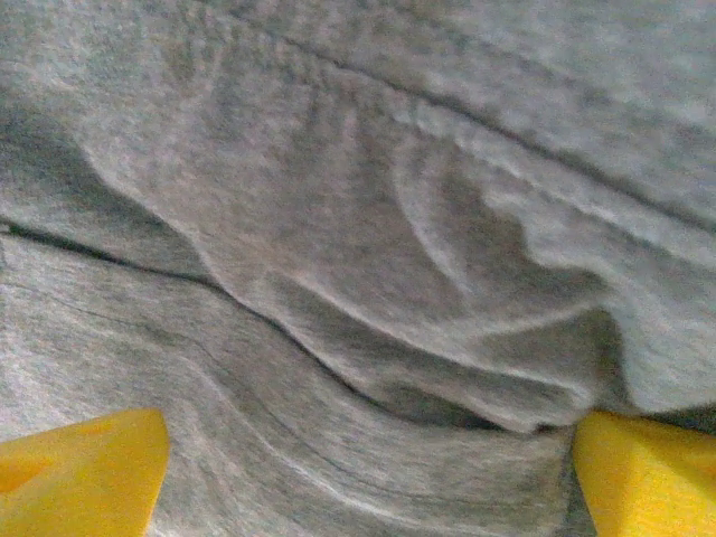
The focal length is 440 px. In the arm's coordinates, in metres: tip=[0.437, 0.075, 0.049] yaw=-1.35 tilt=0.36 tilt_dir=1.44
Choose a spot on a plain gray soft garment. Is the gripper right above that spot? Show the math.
Plain gray soft garment: pixel (336, 247)
Going straight down, the gripper lands at: (378, 418)
Offset right in the image ~ -0.009 m
Offset up in the image ~ 0.039 m
Image right, in the arm's axes = (cos(yaw), sin(yaw)) = (cos(-1.35), sin(-1.35)) = (0.219, -0.976)
Image up, in the arm's axes = (-sin(yaw), cos(yaw)) = (0.976, 0.219)
Move = offset right * image right + offset up * image up = -0.009 * (0.219, -0.976) + 0.039 * (0.976, 0.219) = (0.036, 0.017) m
Target = tip + move = (0.437, 0.075) + (0.036, 0.017) = (0.473, 0.092) m
Distance to move = sqrt(0.036**2 + 0.017**2) = 0.040 m
Lined up (within 0.02 m)? 0.040 >= 0.02, so no
